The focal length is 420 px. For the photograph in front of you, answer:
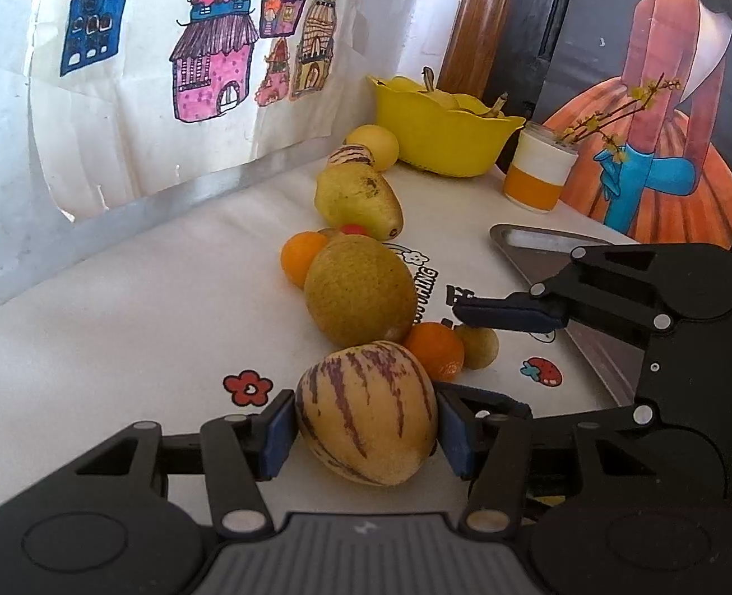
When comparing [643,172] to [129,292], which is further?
[643,172]

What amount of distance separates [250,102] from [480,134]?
28.2 centimetres

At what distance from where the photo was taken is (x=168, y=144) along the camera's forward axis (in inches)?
8.53

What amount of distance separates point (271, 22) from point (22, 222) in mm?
213

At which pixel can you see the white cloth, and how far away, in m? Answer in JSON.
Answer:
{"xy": [111, 337], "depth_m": 0.159}

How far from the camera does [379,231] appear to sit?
0.988 ft

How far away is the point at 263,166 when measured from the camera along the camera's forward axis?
343 mm

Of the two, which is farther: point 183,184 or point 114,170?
point 183,184

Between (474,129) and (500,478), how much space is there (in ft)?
1.452

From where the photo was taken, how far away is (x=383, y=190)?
0.296 meters

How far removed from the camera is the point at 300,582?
46 millimetres

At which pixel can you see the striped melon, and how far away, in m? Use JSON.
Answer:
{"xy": [367, 411], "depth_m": 0.122}

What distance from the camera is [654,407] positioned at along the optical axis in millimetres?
114

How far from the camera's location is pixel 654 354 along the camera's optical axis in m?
0.123

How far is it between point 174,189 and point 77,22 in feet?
0.446

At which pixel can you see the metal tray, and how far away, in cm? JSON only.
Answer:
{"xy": [542, 253], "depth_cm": 38.7}

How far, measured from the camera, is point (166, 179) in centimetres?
22.0

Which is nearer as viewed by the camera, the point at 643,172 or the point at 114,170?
the point at 114,170

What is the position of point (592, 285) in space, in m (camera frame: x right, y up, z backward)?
(0.103, 0.005, -0.169)

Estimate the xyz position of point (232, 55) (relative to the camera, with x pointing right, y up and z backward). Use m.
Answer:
(-0.090, 0.162, -0.234)
